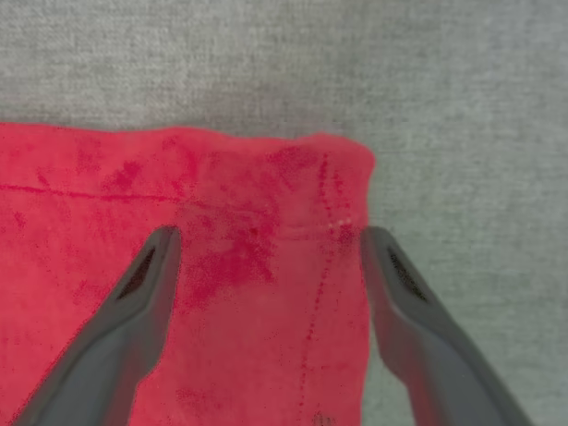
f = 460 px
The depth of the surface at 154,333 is 0.084 m.
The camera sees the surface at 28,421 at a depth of 0.060 m.
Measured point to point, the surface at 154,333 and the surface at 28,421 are 0.027 m apart.
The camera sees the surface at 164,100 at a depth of 0.110 m.
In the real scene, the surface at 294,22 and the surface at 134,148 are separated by 0.050 m, point to point.
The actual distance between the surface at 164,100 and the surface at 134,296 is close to 0.051 m.
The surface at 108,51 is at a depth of 0.109 m.
